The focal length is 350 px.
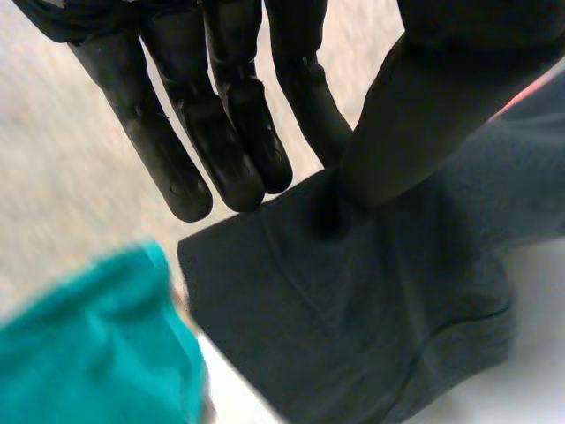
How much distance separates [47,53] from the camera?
0.568m

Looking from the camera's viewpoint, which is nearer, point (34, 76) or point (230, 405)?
point (230, 405)

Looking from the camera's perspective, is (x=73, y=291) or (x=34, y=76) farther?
(x=34, y=76)

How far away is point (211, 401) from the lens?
1.042 ft

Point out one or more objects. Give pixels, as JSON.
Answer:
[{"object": "garment", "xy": [353, 318]}]

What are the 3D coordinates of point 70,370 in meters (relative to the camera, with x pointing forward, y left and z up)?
(0.291, 0.181, -0.132)

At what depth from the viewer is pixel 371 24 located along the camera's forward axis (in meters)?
0.798

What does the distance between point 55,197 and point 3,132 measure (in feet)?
0.408

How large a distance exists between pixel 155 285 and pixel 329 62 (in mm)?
617

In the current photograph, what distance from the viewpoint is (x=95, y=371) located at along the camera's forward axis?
29.6cm

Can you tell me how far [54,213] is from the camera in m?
0.591

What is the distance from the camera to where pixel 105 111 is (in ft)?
1.998

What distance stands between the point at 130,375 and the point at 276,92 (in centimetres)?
59.4

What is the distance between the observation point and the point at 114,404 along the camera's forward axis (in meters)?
0.271

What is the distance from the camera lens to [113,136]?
616 mm

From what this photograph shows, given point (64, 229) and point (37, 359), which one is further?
point (64, 229)

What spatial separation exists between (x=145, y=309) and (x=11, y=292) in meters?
0.364

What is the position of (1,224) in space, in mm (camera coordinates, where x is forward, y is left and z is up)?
(564, 464, -16)
